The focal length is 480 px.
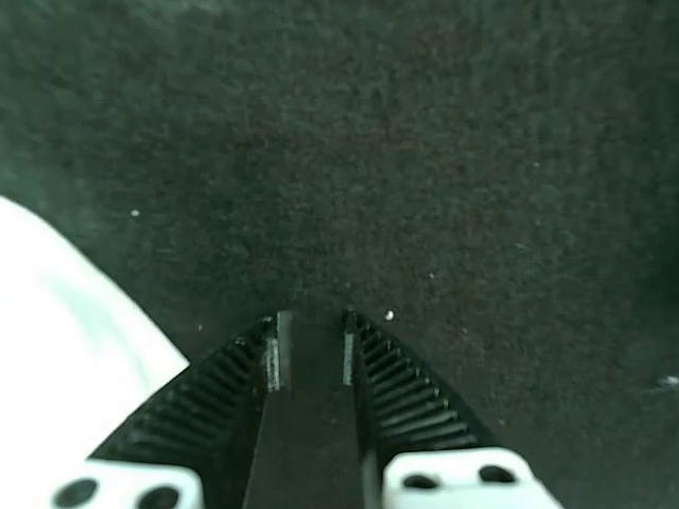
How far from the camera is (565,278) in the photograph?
0.433ft

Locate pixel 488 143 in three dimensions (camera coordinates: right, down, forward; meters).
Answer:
(0.035, -0.026, 0.115)

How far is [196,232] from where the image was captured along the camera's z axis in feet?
0.40

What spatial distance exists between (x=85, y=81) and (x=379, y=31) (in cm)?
6.3

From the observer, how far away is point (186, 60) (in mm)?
101

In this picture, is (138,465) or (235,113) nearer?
(138,465)

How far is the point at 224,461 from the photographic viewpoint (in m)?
0.08

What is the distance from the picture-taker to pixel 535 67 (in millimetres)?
107

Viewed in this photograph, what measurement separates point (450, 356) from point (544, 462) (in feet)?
0.19

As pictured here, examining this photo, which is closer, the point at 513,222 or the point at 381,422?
the point at 381,422

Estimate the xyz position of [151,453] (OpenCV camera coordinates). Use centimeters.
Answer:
(-3.1, 3.3, 8.0)

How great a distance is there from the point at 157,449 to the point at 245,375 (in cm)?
2.4

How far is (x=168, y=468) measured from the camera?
0.250 feet

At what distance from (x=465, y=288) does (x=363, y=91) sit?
0.06 meters

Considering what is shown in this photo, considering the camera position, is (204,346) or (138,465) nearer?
(138,465)

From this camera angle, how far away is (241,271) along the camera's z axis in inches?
4.96

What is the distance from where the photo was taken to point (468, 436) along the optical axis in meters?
0.09

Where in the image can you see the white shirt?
(50, 353)
